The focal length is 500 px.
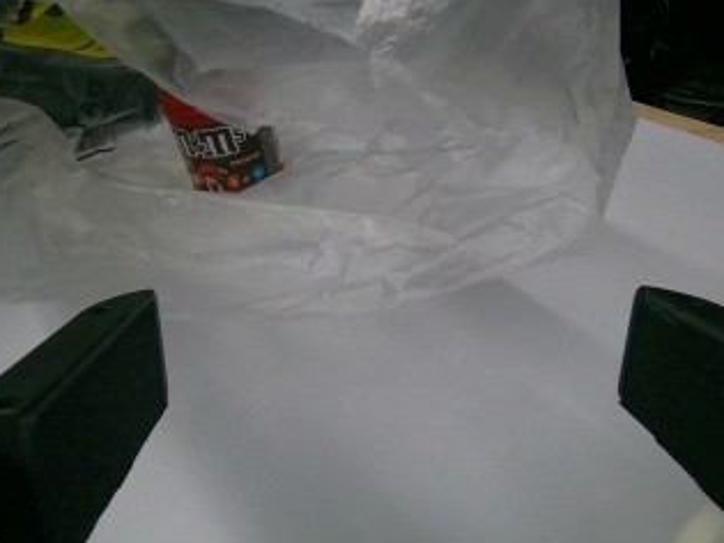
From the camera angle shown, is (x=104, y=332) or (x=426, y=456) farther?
(x=426, y=456)

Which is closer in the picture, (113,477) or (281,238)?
(113,477)

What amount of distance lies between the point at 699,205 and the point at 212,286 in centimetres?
27.5

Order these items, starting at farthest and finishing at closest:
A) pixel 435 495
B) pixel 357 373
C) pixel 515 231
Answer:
pixel 515 231 → pixel 357 373 → pixel 435 495

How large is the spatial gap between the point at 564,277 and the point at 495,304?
0.133ft

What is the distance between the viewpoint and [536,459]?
0.19m

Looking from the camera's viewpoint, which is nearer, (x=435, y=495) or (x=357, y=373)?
(x=435, y=495)

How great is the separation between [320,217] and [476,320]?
11.4cm

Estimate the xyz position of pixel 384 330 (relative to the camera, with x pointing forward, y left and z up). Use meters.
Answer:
(0.242, -0.011, -0.028)

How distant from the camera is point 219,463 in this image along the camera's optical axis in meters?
0.20

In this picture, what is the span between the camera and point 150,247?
0.30m

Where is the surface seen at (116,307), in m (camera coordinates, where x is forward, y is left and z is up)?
(0.081, 0.041, -0.006)

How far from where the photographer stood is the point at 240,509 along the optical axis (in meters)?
0.19

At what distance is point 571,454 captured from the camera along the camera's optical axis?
192 mm

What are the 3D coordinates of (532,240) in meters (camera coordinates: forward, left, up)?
(0.272, -0.092, 0.017)

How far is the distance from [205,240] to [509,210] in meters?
0.18

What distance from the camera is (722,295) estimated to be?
0.24 metres

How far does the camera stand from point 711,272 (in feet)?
0.82

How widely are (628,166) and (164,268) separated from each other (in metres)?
0.29

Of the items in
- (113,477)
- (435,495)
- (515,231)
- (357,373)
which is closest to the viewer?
(113,477)

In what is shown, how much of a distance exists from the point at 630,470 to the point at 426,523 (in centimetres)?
7.8

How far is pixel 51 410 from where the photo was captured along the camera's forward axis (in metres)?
0.06

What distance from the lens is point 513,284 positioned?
0.26 meters
